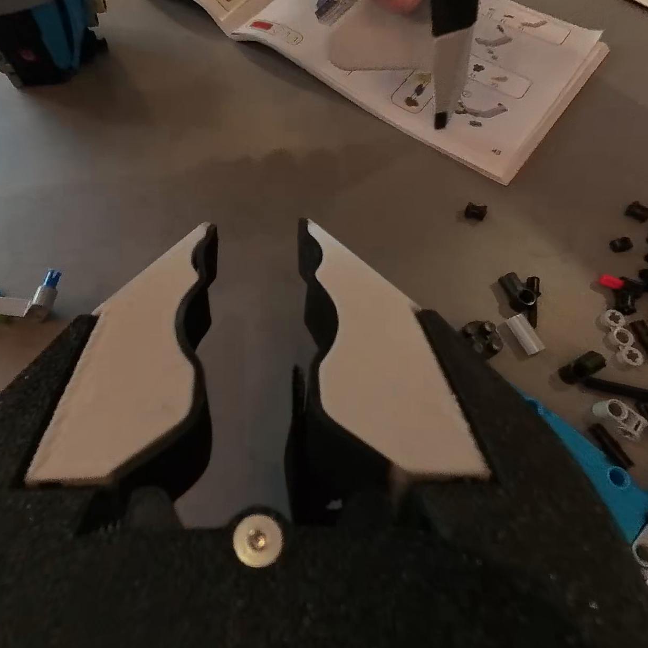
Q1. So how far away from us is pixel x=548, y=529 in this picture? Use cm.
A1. 6.5 cm

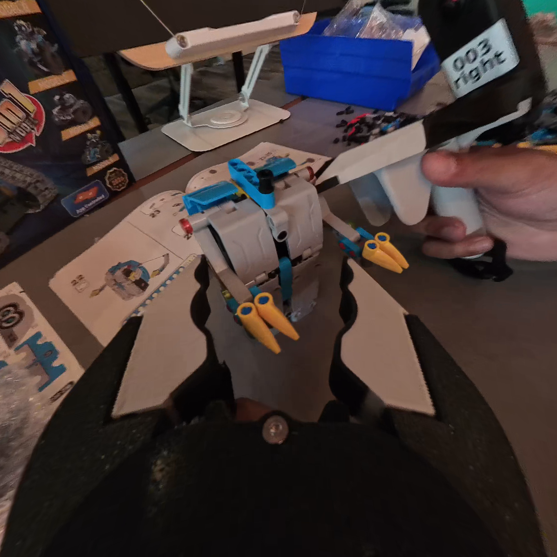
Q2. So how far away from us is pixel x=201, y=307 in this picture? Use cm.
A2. 9.7 cm

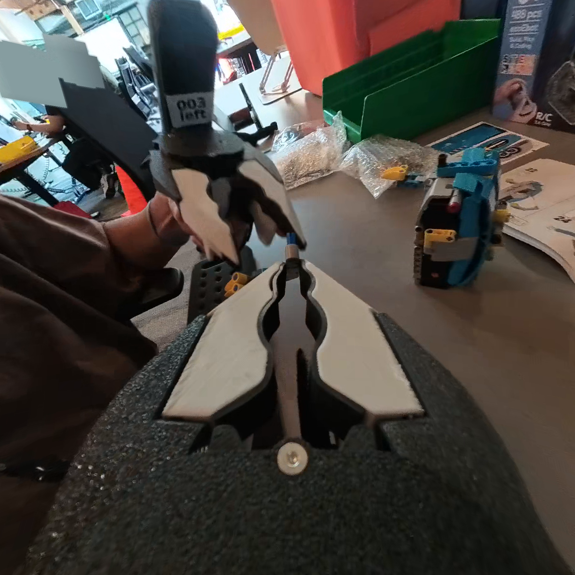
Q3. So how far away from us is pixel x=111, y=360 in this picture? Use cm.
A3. 33.8 cm

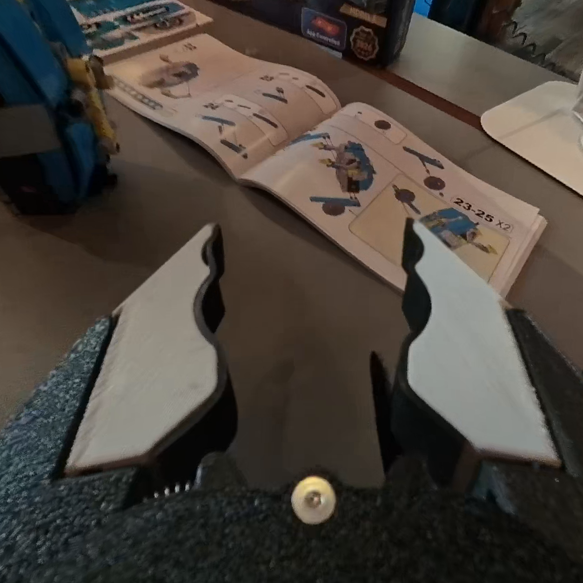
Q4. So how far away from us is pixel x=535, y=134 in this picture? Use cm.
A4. 30.6 cm

